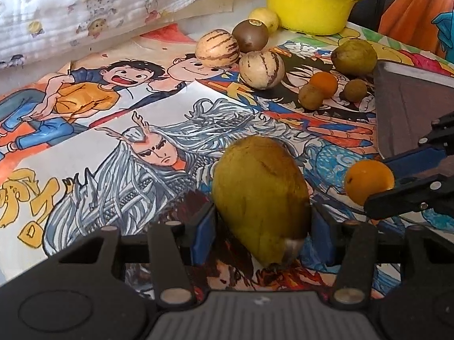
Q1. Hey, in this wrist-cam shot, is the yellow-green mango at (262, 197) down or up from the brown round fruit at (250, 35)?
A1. down

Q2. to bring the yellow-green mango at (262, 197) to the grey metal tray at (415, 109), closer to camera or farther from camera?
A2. farther

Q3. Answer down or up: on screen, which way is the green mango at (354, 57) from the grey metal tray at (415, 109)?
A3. up

